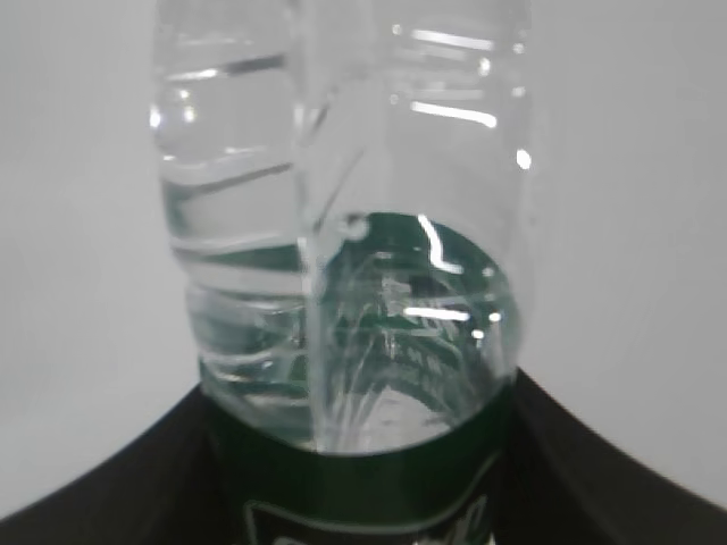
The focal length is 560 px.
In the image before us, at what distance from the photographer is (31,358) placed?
283mm

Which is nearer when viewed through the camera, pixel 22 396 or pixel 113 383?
pixel 22 396

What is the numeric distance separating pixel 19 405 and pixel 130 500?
0.833 feet

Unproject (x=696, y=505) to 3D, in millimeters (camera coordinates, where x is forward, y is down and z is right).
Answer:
(66, 30, 39)

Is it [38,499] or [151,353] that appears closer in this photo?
[38,499]

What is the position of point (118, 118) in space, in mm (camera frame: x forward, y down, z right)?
(363, -86, -160)

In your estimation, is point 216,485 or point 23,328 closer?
point 216,485

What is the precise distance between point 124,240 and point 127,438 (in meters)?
0.133

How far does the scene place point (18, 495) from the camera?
0.273 m

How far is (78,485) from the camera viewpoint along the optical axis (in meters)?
0.072

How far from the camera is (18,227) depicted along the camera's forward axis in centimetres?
27.4

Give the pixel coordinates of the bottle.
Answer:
(342,226)

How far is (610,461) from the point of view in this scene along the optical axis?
0.077 m

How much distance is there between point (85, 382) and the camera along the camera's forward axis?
32.9 centimetres

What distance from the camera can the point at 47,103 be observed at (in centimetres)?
29.1

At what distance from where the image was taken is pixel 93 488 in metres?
0.071

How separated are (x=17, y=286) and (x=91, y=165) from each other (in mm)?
91

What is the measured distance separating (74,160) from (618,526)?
331 mm
